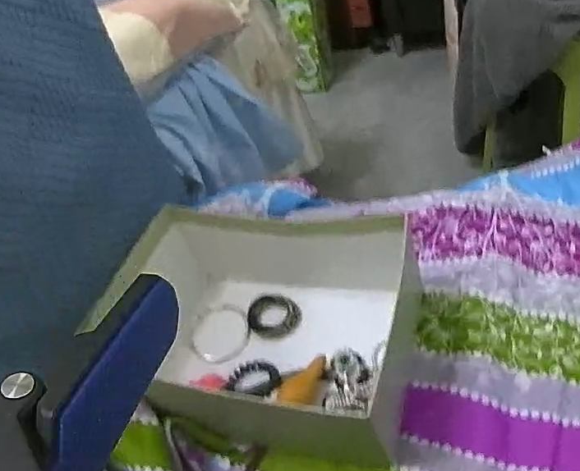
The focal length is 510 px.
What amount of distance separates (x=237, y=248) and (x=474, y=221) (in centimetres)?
24.2

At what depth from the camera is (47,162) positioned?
44.0 cm

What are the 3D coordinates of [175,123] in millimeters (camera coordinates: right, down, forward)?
(-154, -142, 648)

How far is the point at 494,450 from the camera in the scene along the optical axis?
341mm

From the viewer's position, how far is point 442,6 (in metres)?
1.54

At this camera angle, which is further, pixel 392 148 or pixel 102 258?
pixel 392 148

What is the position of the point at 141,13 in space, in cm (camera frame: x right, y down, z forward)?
(-21.2, -28.8, 62.0)

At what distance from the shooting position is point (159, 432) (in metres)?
0.38

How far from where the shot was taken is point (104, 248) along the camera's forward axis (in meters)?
0.51

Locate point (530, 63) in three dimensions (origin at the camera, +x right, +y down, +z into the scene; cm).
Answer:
(40.9, -28.8, 75.8)

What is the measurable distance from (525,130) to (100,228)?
2.930ft

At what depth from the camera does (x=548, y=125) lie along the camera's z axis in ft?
3.24

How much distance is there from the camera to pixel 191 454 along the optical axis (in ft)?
1.29

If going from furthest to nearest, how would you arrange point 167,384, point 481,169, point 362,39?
point 362,39, point 481,169, point 167,384

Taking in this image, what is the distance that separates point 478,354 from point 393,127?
44.62 inches

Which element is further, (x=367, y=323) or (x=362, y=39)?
(x=362, y=39)

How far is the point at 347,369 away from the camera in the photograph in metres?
0.43

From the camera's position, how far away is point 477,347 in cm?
40.1

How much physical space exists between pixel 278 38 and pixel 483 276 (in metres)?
0.73

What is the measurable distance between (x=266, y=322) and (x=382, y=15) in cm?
150.9

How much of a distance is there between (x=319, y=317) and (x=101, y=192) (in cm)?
25.5

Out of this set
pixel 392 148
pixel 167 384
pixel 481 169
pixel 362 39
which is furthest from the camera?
pixel 362 39

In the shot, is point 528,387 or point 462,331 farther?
point 462,331
